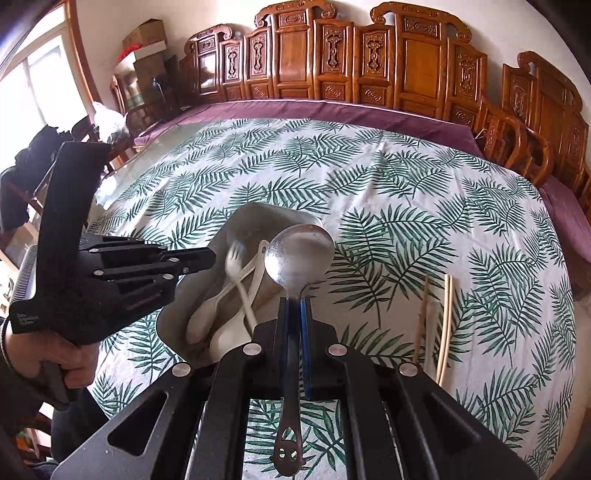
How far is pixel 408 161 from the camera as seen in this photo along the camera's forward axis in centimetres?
41.8

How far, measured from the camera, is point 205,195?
16.34 inches

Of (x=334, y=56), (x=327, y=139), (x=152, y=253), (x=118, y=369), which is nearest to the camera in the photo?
(x=152, y=253)

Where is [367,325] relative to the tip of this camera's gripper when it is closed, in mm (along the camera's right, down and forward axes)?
(80, 48, 104)

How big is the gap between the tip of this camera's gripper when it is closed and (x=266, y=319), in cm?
13.4

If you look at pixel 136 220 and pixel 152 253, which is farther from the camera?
pixel 136 220

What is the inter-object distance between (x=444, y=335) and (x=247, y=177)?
42.5 centimetres

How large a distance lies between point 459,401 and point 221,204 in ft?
1.523

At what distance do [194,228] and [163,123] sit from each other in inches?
56.84

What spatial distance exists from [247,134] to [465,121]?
3.450 feet

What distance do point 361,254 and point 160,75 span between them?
1.899m

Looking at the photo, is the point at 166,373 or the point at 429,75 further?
the point at 429,75

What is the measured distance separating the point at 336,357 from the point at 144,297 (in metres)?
0.109

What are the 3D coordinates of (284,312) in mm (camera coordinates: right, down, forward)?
(-5, 31, 108)

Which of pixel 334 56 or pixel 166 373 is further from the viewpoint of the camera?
pixel 334 56

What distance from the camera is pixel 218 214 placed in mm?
375

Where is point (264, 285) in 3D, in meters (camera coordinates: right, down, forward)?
(-0.037, 0.045, 0.279)

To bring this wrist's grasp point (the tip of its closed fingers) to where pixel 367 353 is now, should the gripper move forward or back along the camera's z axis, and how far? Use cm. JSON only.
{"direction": "forward", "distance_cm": 8.6}

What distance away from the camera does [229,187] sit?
420 millimetres

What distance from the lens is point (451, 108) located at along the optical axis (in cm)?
76.0

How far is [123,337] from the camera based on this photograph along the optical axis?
0.810ft

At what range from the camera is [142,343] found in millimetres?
242

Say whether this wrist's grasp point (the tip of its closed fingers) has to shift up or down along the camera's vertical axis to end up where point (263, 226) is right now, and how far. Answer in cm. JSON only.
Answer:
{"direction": "up", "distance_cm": 6.9}

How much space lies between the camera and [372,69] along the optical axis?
2.743ft

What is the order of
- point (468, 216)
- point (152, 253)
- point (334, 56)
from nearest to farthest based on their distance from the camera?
1. point (152, 253)
2. point (468, 216)
3. point (334, 56)

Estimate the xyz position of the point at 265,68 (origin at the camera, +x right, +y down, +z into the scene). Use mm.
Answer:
(-177, -1113, 1068)

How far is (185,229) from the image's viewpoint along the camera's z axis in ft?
1.195
